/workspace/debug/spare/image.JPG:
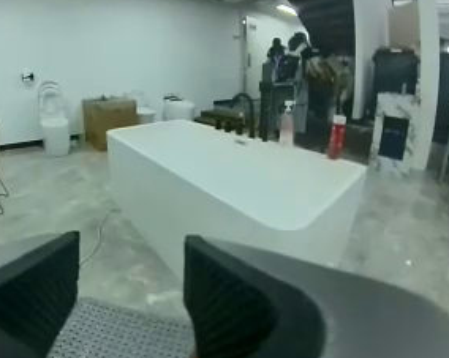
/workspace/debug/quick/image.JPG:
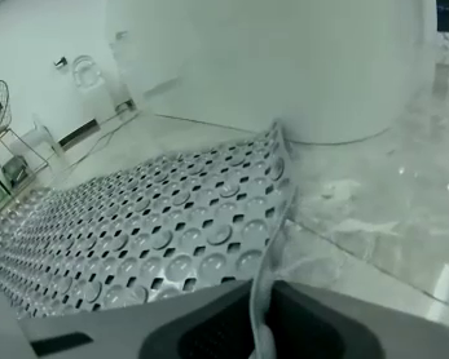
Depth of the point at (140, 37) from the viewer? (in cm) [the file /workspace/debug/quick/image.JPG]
52 cm
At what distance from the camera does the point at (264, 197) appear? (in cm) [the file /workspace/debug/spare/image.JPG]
88 cm
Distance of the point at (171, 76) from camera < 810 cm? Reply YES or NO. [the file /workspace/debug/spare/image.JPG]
YES
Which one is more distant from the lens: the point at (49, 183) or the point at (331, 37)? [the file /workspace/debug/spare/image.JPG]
the point at (331, 37)
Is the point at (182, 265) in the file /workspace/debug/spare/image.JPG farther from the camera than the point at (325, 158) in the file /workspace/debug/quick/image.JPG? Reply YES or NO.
YES
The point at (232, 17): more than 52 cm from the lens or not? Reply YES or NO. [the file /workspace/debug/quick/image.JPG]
NO
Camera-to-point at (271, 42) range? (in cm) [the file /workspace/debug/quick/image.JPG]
19 cm
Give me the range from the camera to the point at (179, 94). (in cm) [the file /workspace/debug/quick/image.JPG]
51 cm
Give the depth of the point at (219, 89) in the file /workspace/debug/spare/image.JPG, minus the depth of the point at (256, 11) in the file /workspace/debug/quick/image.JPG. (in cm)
484 cm
